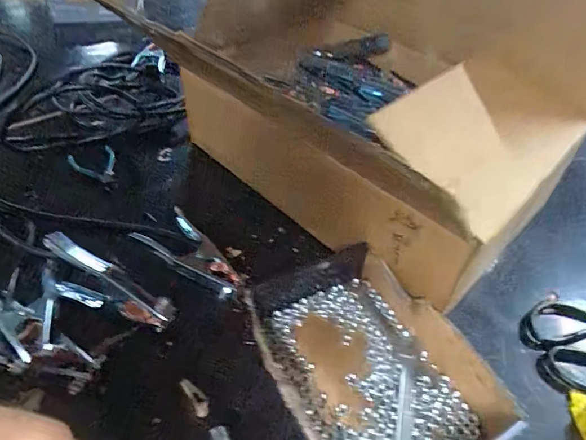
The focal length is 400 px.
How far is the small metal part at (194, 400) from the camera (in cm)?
41.9
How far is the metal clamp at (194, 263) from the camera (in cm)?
53.7
